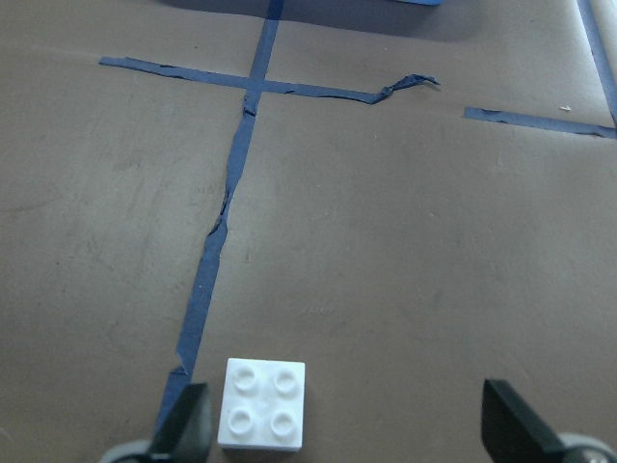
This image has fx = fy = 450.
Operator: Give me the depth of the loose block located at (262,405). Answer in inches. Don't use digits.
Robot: seven inches
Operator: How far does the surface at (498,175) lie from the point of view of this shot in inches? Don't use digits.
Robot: ten inches
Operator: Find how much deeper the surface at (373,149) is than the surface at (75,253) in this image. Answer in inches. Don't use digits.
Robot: two inches
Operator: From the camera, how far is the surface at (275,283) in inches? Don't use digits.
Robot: nine inches
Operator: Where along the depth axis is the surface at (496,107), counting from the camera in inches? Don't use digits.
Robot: eleven inches
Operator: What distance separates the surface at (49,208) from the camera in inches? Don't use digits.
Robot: nine inches
